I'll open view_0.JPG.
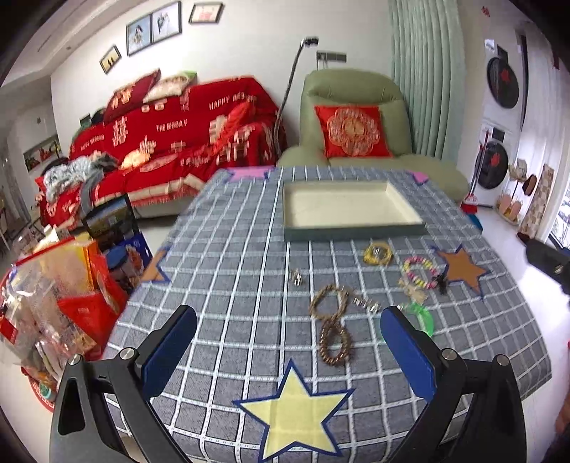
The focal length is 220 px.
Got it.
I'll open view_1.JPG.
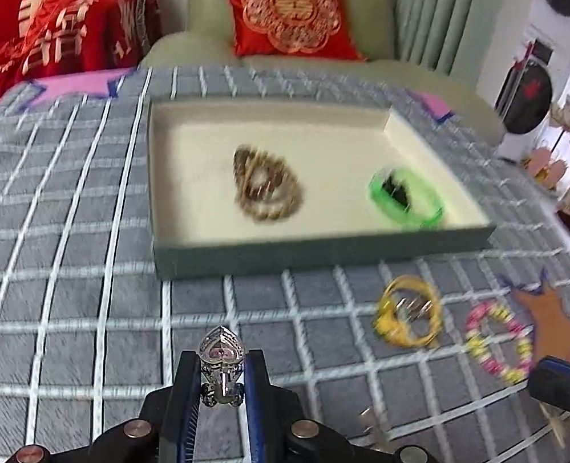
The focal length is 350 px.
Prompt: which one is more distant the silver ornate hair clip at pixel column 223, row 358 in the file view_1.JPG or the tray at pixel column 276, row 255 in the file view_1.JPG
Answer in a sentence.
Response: Comparing the tray at pixel column 276, row 255 in the file view_1.JPG and the silver ornate hair clip at pixel column 223, row 358 in the file view_1.JPG, the more distant object is the tray.

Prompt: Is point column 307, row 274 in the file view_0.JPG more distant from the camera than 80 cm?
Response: no

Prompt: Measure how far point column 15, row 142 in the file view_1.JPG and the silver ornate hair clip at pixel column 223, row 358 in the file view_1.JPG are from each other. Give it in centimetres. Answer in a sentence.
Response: The real-world distance between point column 15, row 142 in the file view_1.JPG and the silver ornate hair clip at pixel column 223, row 358 in the file view_1.JPG is approximately 35.1 cm.

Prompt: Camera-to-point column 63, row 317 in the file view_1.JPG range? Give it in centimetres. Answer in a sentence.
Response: Measured from the camera, point column 63, row 317 in the file view_1.JPG is 17.7 cm away.

